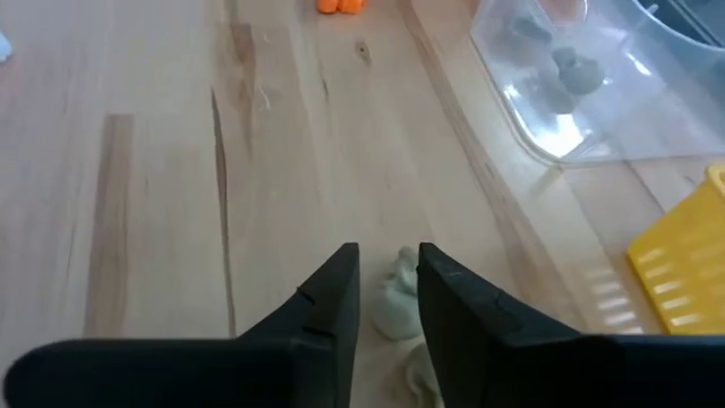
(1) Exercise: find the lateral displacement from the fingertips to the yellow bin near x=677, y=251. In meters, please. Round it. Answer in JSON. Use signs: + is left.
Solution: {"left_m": -0.12}
